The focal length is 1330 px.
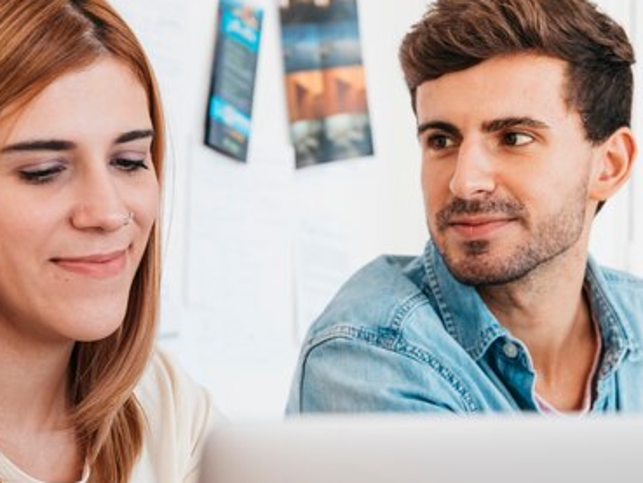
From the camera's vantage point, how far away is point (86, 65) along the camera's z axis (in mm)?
1026

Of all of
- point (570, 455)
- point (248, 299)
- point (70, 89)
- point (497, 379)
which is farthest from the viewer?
point (248, 299)

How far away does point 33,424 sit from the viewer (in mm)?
1068

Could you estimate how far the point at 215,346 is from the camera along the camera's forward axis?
230 centimetres

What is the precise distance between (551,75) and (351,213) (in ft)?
4.16

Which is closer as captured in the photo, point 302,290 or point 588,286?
point 588,286

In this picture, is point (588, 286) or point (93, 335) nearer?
point (93, 335)

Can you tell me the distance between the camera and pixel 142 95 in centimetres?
108

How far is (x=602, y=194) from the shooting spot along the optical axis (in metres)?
1.50

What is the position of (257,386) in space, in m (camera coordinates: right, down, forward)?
(-0.12, 0.26, 2.39)

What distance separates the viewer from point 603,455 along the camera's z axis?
538mm

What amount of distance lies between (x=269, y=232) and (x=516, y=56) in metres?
1.11

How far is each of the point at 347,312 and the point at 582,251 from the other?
0.33m

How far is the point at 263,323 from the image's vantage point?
95.5 inches

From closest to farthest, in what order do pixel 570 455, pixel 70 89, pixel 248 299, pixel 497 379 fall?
pixel 570 455 < pixel 70 89 < pixel 497 379 < pixel 248 299

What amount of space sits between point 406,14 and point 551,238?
1480 mm

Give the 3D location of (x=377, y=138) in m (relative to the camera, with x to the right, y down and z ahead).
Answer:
(0.11, -0.21, 2.73)

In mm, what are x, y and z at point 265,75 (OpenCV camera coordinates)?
(-102, -303, 2434)

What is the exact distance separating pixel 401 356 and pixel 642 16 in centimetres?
180

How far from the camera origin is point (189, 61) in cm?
224

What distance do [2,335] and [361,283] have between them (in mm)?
397

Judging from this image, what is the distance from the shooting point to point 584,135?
4.71ft

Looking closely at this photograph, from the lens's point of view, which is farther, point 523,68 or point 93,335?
point 523,68
